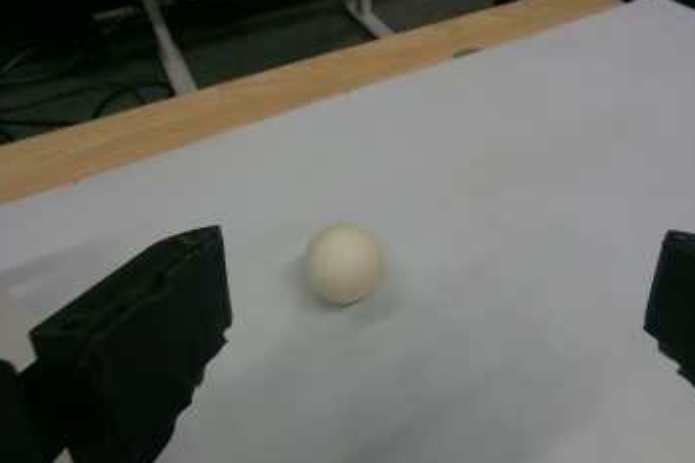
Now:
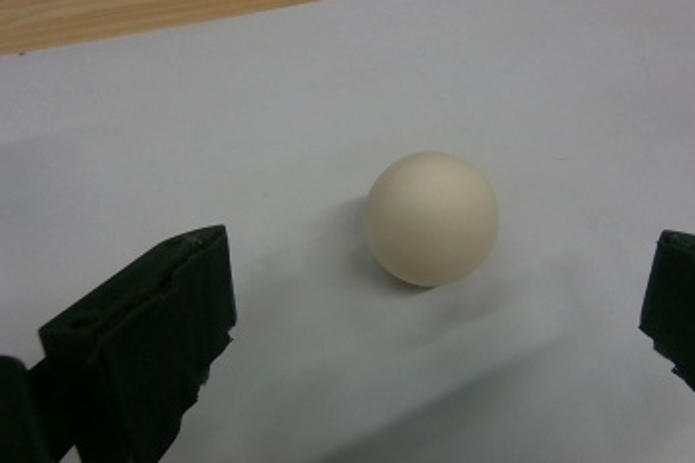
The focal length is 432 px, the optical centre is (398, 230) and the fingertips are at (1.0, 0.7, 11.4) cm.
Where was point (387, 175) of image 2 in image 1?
[314, 240]
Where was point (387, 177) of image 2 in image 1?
[314, 241]
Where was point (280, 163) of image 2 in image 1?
[249, 239]
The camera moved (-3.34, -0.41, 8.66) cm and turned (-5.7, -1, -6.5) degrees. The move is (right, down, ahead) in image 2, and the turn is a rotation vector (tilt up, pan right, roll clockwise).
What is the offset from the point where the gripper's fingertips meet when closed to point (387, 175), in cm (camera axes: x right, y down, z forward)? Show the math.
Match in image 1: (314, 240)
Lens distortion: small
Corrected for the turn = (314, 240) rotated by (5.7, 1, 6.5) degrees = (323, 188)
Shift in x = 323 - 387 = -64 px
Pixels from centre = 323 - 398 = -75 px
Depth = (focal length × move right - pixels from centre × move ahead) / shift = (432 × (-3.34) - (-75) × 8.66) / (-64) = (-1442.88 - (-649.5)) / (-64) = -793.38 / (-64) = 12.4 cm
Right of the camera = (x - centre x) × depth / focal length = (387 - 398) × 12.4 / 432 = -0.3 cm
Down from the camera = (y - centre y) × depth / focal length = (175 - 230) × 12.4 / 432 = -1.6 cm
Offset = (right, down, depth) - fingertips = (-0.3, -1.6, 12.4) - (1.0, 0.7, 11.4) = (-1.3, -2.3, 1.0) cm
Would the fingertips close on that exact spot? no
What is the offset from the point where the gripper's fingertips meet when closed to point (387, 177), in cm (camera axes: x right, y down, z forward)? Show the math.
Match in image 1: (314, 241)
Lens distortion: small
Corrected for the turn = (314, 241) rotated by (5.7, 1, 6.5) degrees = (323, 189)
Shift in x = 323 - 387 = -64 px
Pixels from centre = 323 - 398 = -75 px
Depth = (focal length × move right - pixels from centre × move ahead) / shift = (432 × (-3.34) - (-75) × 8.66) / (-64) = (-1442.88 - (-649.5)) / (-64) = -793.38 / (-64) = 12.4 cm
Right of the camera = (x - centre x) × depth / focal length = (387 - 398) × 12.4 / 432 = -0.3 cm
Down from the camera = (y - centre y) × depth / focal length = (177 - 230) × 12.4 / 432 = -1.5 cm
Offset = (right, down, depth) - fingertips = (-0.3, -1.5, 12.4) - (1.0, 0.7, 11.4) = (-1.3, -2.2, 1.0) cm
Would the fingertips close on that exact spot? no
